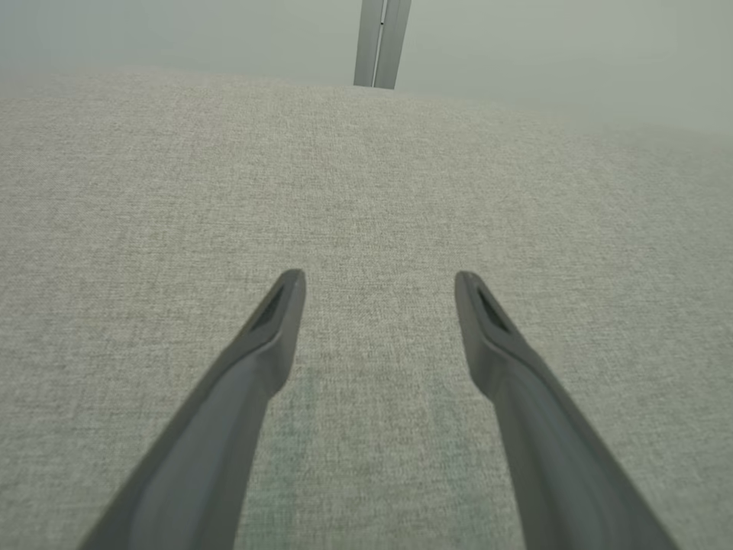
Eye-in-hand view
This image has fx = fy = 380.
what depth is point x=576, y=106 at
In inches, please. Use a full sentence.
Point x=576, y=106 lies at roughly 26.6 in from the camera.
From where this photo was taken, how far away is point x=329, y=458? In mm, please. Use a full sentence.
The distance from the camera to point x=329, y=458 is 118 mm.
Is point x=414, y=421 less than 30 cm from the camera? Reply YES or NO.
YES
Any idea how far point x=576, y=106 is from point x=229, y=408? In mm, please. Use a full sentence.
The actual distance between point x=576, y=106 and point x=229, y=408 is close to 816 mm.
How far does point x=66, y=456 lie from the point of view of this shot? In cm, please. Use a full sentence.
Measured from the camera, point x=66, y=456 is 10.8 cm away.
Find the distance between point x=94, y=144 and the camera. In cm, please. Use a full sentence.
From where the picture was taken, point x=94, y=144 is about 20.7 cm away.
